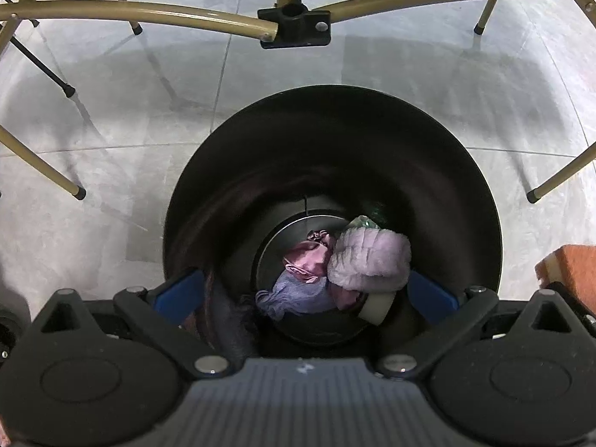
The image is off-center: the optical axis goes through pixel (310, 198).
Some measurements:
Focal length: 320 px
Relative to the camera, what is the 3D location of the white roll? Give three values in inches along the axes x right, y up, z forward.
(3.3, -5.4, 14.3)

